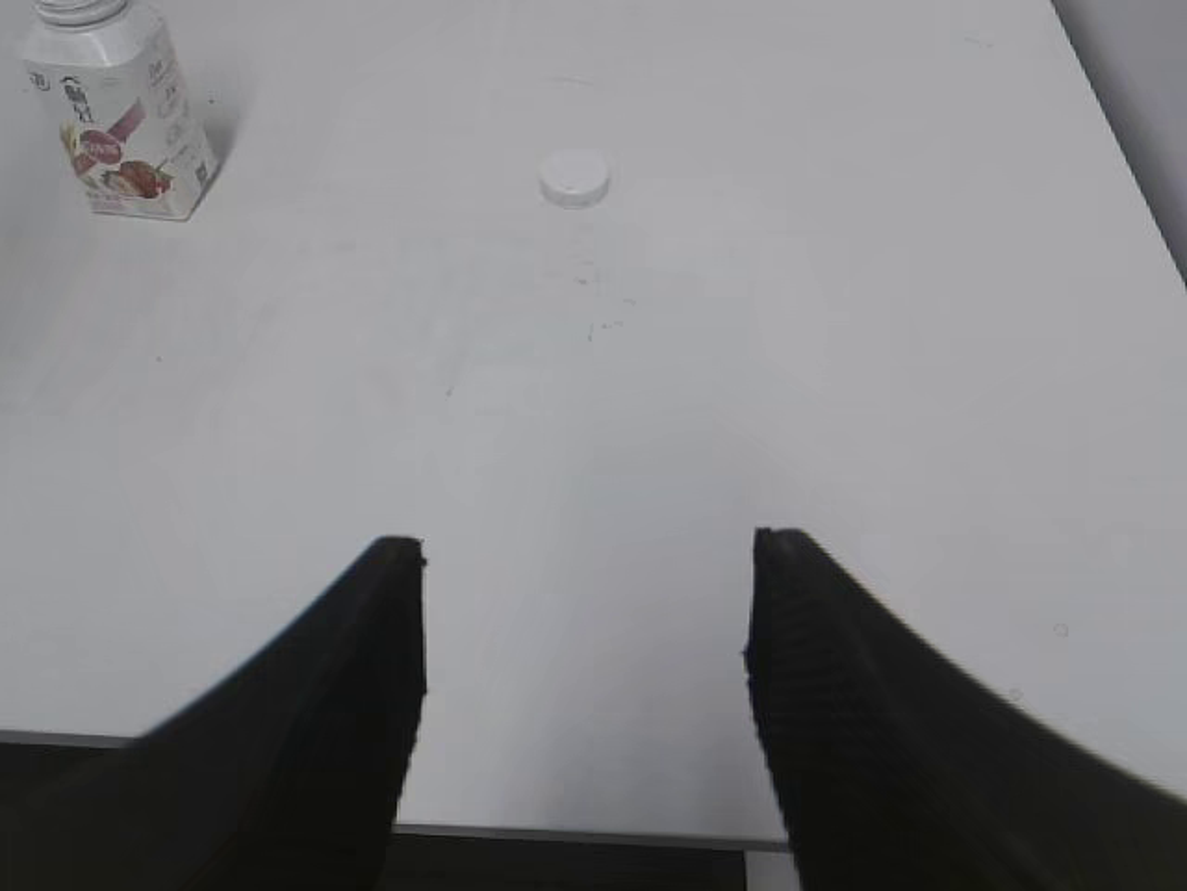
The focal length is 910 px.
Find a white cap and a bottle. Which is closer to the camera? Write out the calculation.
White cap: at (575, 177), depth ~ 52.7 cm
Bottle: at (101, 60), depth ~ 43.3 cm
Compare the depths: 43.3 < 52.7
Closer: bottle
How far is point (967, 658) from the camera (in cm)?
36.5
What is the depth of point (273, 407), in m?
0.43
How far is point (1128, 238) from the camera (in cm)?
51.2
